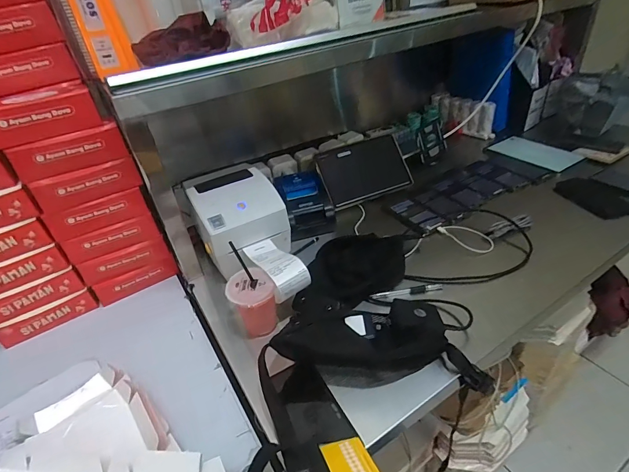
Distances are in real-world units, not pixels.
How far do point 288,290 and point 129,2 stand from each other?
2.261ft

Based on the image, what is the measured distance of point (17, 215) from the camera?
0.642 meters

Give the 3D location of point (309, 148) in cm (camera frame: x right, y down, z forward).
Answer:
(-1.5, -28.8, 119.1)

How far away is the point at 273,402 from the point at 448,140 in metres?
1.124

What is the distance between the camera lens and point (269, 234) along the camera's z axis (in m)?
0.764

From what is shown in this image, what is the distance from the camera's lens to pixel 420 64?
1.399 metres

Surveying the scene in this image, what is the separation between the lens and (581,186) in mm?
1013

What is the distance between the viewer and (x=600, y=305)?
4.403 ft

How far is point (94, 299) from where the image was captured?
0.795m

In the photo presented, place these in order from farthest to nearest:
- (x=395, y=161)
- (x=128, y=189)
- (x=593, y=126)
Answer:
(x=593, y=126) → (x=395, y=161) → (x=128, y=189)

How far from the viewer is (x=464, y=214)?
939 mm

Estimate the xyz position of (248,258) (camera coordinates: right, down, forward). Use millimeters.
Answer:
(-128, 44, 707)

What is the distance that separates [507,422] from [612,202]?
2.106 ft

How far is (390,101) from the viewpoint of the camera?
154.4cm

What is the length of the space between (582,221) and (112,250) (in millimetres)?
1146

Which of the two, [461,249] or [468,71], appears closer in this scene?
[461,249]

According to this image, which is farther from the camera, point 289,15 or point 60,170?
point 289,15

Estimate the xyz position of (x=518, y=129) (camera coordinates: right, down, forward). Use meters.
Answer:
(0.777, -0.408, 1.377)

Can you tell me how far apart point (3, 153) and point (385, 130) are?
1.128 meters

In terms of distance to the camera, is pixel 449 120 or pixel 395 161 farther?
pixel 449 120

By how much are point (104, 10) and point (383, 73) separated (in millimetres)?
1128

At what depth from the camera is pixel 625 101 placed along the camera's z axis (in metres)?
1.237

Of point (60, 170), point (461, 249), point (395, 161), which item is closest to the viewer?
point (60, 170)
